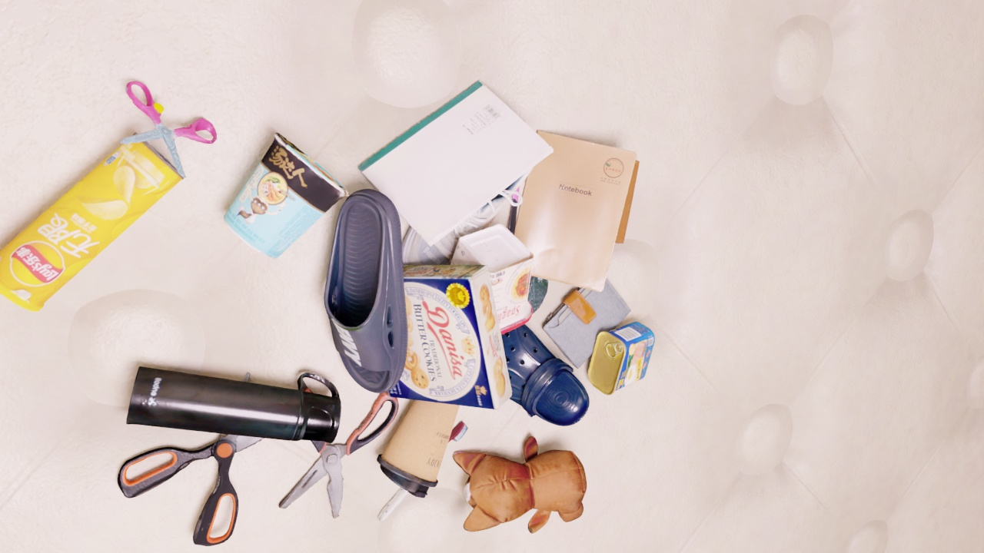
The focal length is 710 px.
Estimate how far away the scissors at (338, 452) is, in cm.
98.2
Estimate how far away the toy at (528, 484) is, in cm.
108.1
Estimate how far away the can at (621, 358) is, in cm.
111.9
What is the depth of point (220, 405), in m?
0.844
